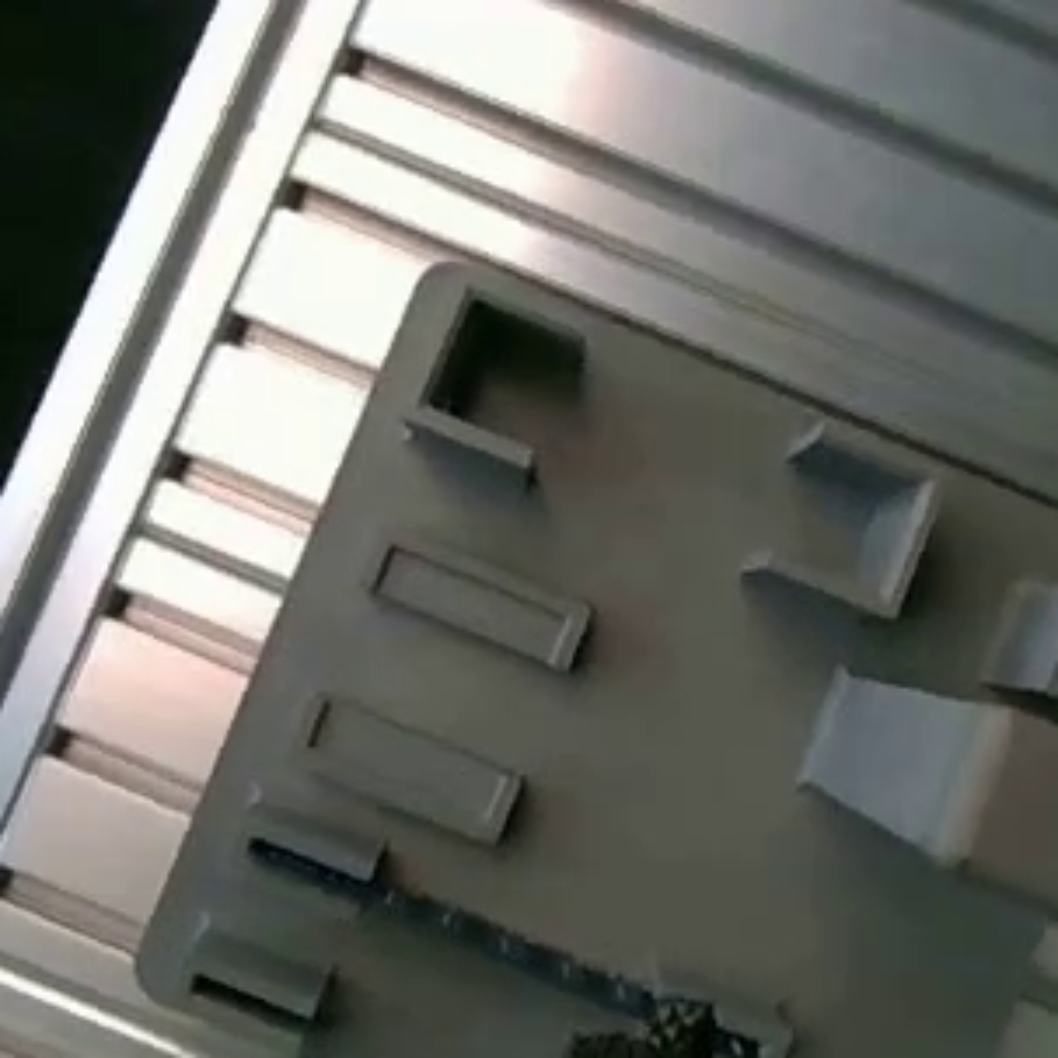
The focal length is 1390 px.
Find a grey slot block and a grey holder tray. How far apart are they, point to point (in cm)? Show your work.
Grey slot block: pixel (1021, 804), depth ≈ 22.5 cm
Grey holder tray: pixel (511, 811), depth ≈ 35.9 cm
Difference in the image plane ≈ 9.0 cm
Depth difference = 35.9 - 22.5 = 13.4 cm
Straight-line distance = √(difference in the image plane² + depth difference²) = √(9.0² + 13.4²) = 16.1 cm
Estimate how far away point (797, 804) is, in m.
0.363
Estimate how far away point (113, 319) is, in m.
0.371
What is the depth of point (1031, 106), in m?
0.378
